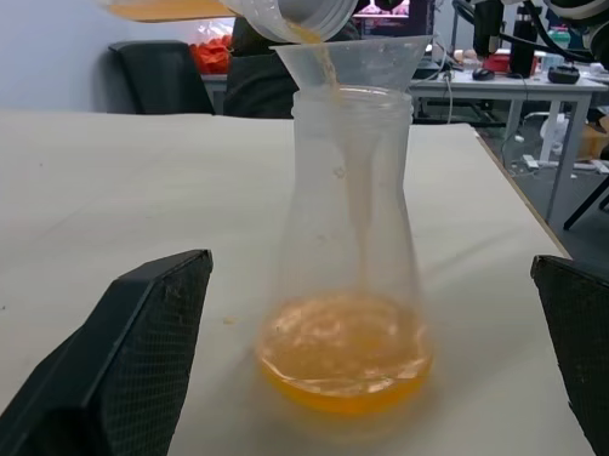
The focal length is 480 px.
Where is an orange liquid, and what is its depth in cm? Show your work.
Position in the image: (346, 371)
Opposite edges: (262, 367), (426, 342)
Apparent span = √((426 − 262)² + (367 − 342)²) = 166 px
True span ≈ 8.1 cm
Distance = focal length × true span ÷ apparent span = 480 × 8.1 ÷ 166 = 23.4 cm
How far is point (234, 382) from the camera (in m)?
0.22
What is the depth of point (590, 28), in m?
0.32
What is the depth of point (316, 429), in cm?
20.1
